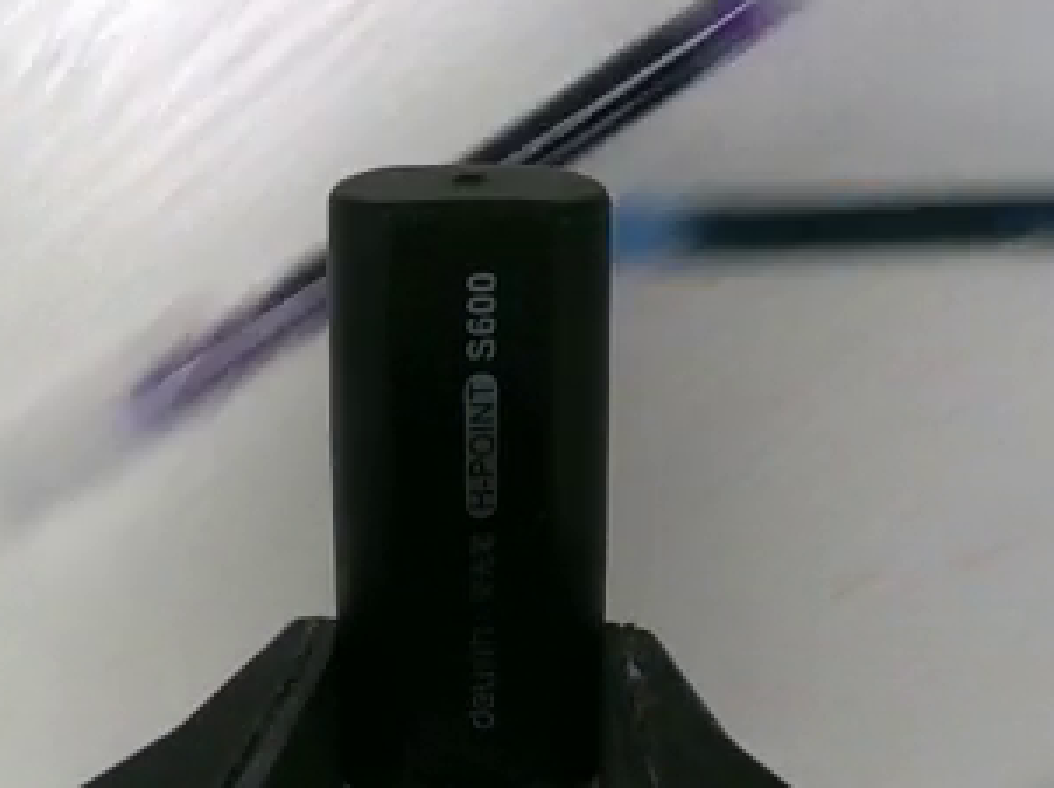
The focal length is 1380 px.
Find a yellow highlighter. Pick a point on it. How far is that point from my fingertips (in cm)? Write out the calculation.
Where the fingertips would meet: pixel (474, 655), depth: about 14.9 cm
Yellow highlighter: pixel (467, 267), depth: about 11.9 cm
Ahead = object depth - fingertip depth = 11.9 - 14.9 = -3.0 cm
Right of the fingertips: about 0.0 cm
Down from the fingertips: about -3.7 cm
Total distance = sqrt(ahead^2 + right^2 + down^2) = sqrt((-3.0)^2 + 0.0^2 + (-3.7)^2) = 4.8 cm
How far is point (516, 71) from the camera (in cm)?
20.4
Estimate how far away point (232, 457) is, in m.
0.218
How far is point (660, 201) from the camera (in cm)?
21.2
